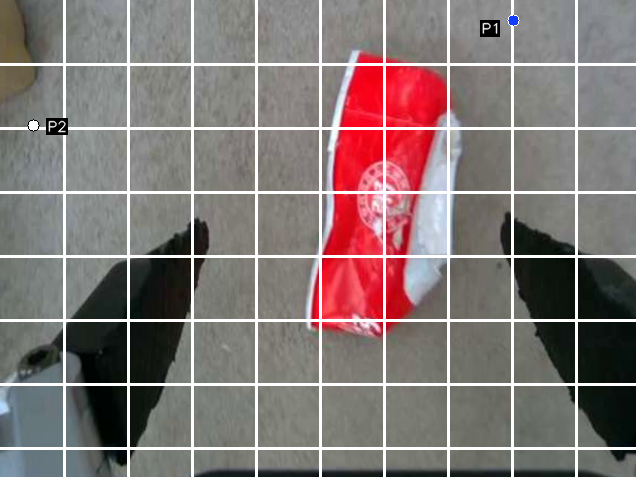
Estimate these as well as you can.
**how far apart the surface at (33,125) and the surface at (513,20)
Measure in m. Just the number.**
0.428

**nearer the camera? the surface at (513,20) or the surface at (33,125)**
surface at (513,20)

